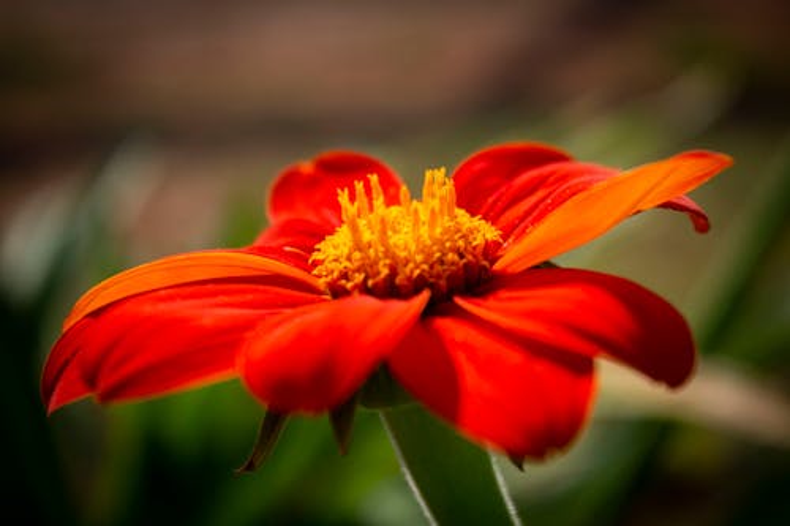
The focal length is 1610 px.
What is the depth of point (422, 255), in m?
0.169
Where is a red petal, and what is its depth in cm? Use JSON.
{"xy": [161, 341], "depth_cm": 15.4}
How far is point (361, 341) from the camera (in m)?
0.146
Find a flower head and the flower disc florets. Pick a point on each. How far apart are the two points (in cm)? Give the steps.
Flower head: pixel (402, 296), depth ≈ 16.8 cm
Flower disc florets: pixel (405, 244), depth ≈ 17.0 cm
Difference across the image ≈ 0.5 cm
Depth difference = 17.0 - 16.8 = 0.2 cm
Distance = √(difference across the image² + depth difference²) = √(0.5² + 0.2²) = 0.5 cm
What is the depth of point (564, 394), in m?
0.144
